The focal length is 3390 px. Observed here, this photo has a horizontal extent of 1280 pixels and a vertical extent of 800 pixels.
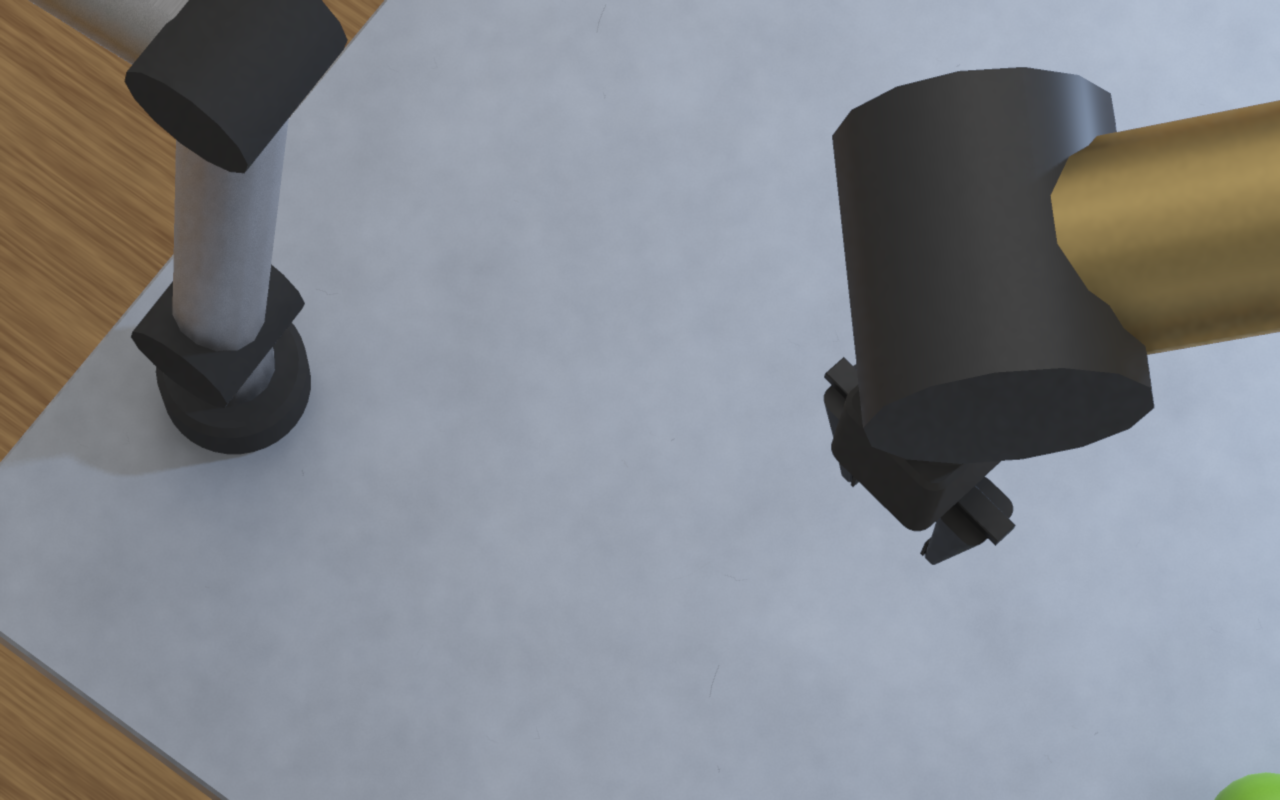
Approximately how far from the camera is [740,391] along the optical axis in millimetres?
1768

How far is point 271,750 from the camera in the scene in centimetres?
170.2

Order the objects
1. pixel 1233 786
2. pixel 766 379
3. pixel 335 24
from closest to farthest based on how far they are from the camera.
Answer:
pixel 335 24 < pixel 1233 786 < pixel 766 379

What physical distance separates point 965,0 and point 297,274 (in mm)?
392

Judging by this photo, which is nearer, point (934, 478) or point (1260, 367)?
point (934, 478)

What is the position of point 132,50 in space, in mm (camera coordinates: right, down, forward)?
(-196, -135, 1307)

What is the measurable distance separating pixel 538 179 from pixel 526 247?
3.9cm

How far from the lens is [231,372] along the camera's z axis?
1.646 meters

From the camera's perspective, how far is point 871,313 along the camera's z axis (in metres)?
1.192

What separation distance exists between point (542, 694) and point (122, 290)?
85.7 centimetres

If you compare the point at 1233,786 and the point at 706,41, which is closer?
the point at 1233,786

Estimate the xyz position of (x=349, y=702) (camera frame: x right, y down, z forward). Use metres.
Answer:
(-0.147, 0.153, 1.710)

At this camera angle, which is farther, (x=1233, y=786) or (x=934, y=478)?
(x=1233, y=786)

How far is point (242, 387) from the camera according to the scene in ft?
5.587

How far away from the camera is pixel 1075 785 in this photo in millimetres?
1703

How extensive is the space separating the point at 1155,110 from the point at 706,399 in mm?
294

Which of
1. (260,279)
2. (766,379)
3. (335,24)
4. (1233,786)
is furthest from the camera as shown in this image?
(766,379)

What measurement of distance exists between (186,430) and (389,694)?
0.562 feet

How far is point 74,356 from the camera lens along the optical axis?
2455 millimetres

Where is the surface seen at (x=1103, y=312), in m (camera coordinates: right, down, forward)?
(0.160, -0.030, 1.172)

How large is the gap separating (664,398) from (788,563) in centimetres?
10.9

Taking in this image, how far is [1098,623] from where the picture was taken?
1731 millimetres

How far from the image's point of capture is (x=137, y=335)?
5.424 ft
